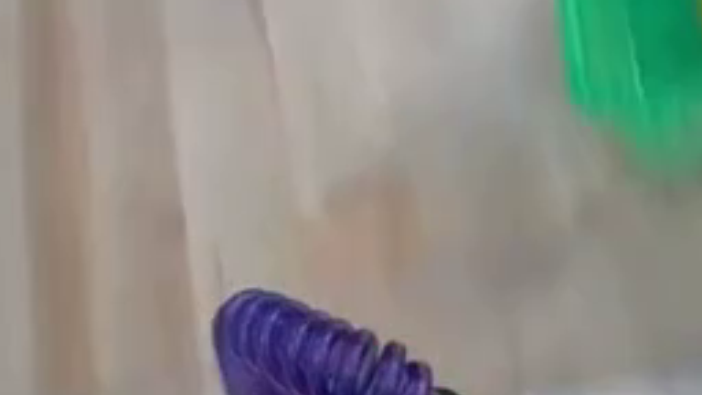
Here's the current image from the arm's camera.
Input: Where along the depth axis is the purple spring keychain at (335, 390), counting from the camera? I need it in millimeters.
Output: That's 98 millimetres.
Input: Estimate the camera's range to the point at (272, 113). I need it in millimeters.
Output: Looks like 351 millimetres.
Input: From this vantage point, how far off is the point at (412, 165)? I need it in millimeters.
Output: It's roughly 317 millimetres from the lens.
